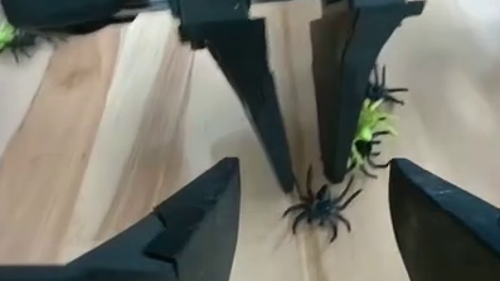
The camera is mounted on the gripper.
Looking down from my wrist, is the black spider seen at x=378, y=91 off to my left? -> No.
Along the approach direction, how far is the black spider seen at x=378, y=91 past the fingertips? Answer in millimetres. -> 101 mm.
